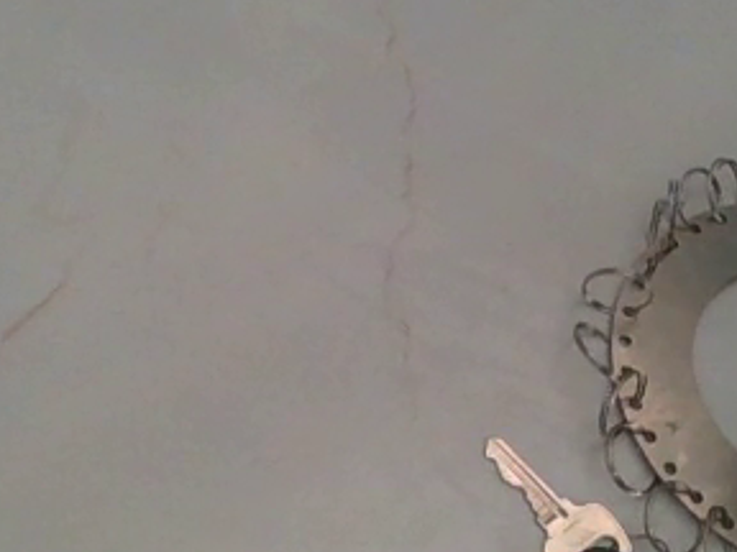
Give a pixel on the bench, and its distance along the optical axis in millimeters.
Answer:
(62,244), 319 millimeters

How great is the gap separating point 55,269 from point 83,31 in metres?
0.099

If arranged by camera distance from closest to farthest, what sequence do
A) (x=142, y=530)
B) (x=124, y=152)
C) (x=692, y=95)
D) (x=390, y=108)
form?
(x=142, y=530)
(x=124, y=152)
(x=390, y=108)
(x=692, y=95)

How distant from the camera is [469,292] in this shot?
33.0cm

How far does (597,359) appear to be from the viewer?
32.3cm

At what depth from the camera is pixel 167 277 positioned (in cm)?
31.8

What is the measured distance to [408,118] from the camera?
36.4 cm

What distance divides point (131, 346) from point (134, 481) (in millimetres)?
43

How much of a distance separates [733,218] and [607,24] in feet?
0.318

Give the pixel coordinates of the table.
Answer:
(62,116)

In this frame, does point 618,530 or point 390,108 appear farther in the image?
point 390,108

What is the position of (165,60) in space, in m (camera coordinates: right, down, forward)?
(-0.072, -0.076, 0.364)

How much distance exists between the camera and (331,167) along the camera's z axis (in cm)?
34.9

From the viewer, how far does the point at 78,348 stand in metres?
0.301

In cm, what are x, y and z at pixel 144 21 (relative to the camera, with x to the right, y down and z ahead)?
(-8.1, -9.2, 37.2)

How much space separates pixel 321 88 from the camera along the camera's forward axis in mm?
366

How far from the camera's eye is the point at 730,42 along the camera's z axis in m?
0.407

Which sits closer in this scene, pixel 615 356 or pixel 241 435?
pixel 241 435

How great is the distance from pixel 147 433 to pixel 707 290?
0.191 m
